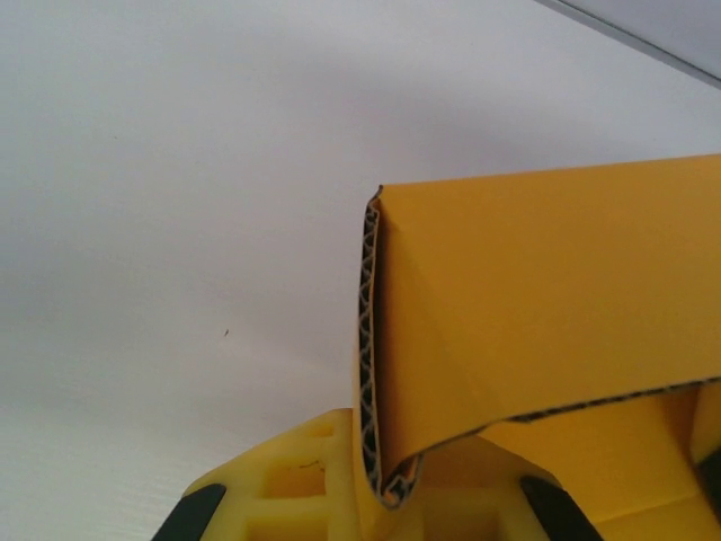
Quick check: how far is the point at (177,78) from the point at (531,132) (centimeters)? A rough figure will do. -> 25
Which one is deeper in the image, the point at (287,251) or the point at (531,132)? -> point at (531,132)
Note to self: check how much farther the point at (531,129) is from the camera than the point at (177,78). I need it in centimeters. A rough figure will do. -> 8
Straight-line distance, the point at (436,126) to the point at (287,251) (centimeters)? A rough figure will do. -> 15
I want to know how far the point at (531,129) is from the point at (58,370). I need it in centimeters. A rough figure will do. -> 34
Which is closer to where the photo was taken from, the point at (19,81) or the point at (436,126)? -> point at (19,81)
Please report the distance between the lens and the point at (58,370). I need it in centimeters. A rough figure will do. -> 19
